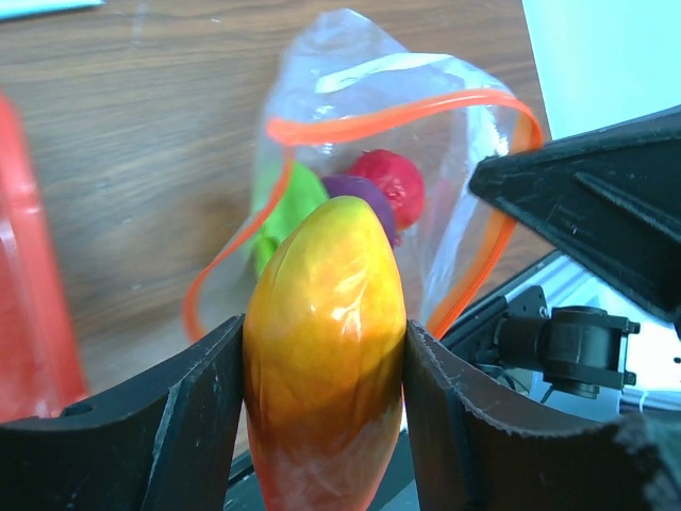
Prompt: is the point at (117, 103) further away than 30 inches from cam
a: Yes
b: No
Response: b

Prompt: Tell me which of the point at (511, 364) and the point at (328, 447) is more distant from the lens.
a: the point at (511, 364)
b: the point at (328, 447)
Response: a

Prompt: The point at (140, 166): more than 6 inches from the lens or not?
a: Yes
b: No
Response: a

